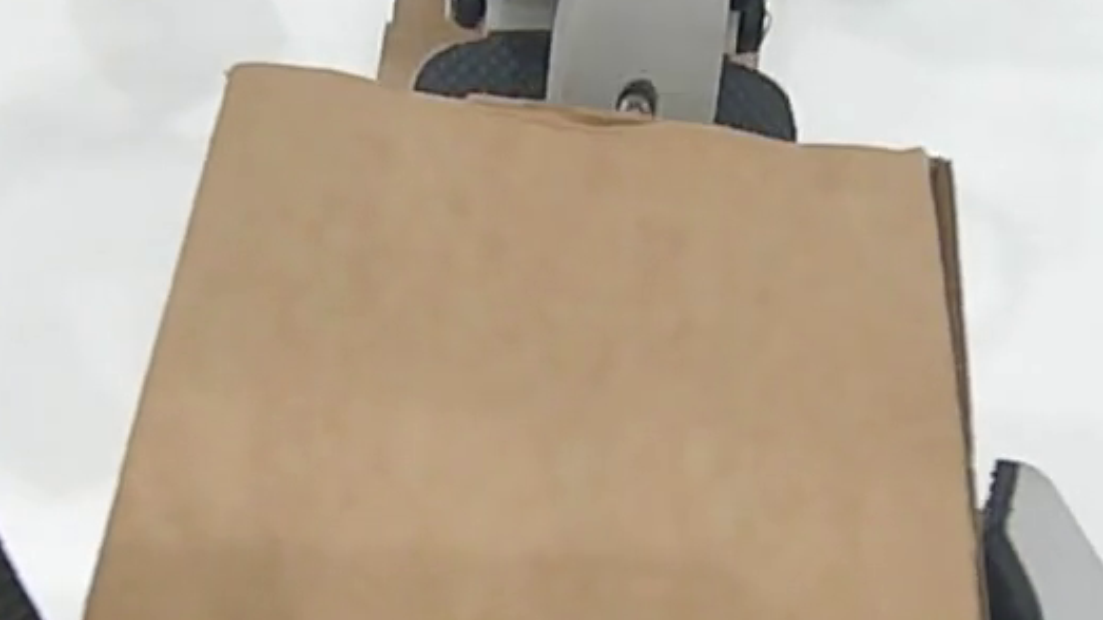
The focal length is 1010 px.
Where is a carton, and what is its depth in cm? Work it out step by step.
Location: (545, 498)
Edges: (152, 356), (978, 566)
Span in the image = sqrt((978 - 152)**2 + (566 - 356)**2) = 852 px
Real span ~ 8.4 cm
Depth = focal length * real span / span in the image = 1010 * 8.4 / 852 = 10.0 cm
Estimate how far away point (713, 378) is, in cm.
10.2
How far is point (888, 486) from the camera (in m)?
0.10
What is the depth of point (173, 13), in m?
0.22
